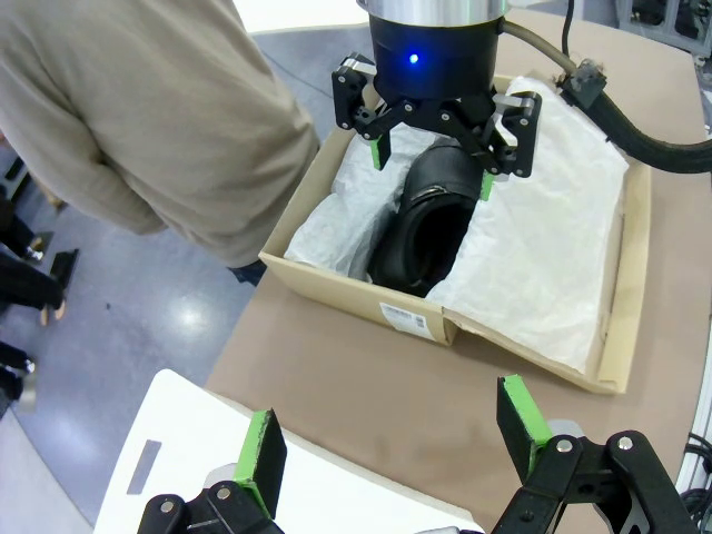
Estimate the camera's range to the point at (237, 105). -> I'd say 565 mm.
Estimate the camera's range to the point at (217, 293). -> I'd say 1745 mm.
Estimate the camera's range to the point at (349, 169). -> I'd say 496 mm.
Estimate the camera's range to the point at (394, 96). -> I'd say 247 mm.
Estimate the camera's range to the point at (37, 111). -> I'd say 363 mm.
